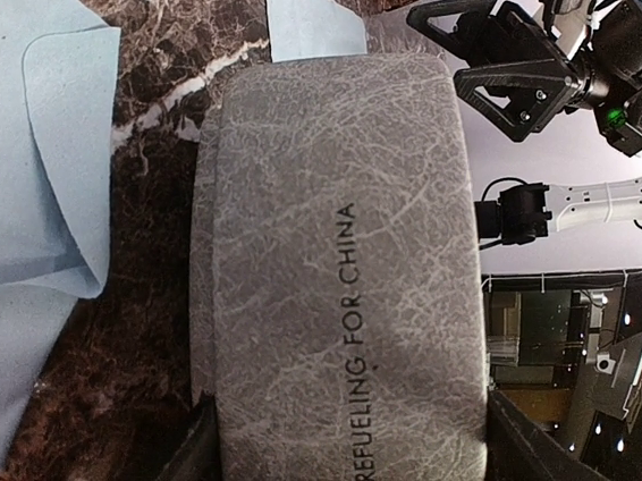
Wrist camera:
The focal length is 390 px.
the light blue cloth at [53, 49] lateral displacement from the gripper axis: left: 85 mm
forward gripper travel left to the light blue cloth at [53, 49]: 30 mm
